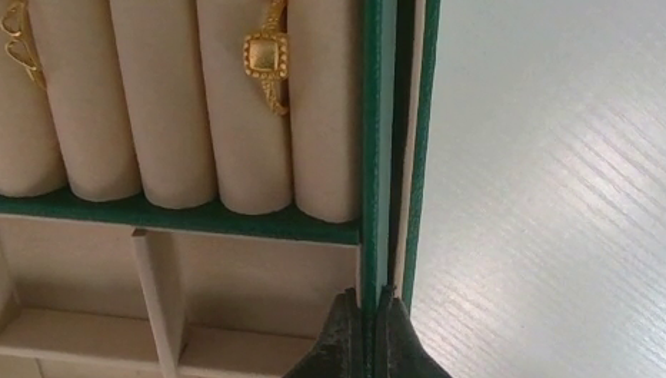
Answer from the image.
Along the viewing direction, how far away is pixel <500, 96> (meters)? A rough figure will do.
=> Its depth is about 0.20 meters.
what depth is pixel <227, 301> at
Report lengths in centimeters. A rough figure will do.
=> That's 15 centimeters.
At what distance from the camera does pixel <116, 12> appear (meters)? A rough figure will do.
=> Around 0.11 meters.
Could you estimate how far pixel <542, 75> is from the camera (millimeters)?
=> The depth is 193 millimeters.
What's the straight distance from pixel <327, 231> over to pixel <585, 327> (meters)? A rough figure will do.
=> 0.15 meters or so.
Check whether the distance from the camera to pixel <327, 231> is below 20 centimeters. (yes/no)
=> Yes
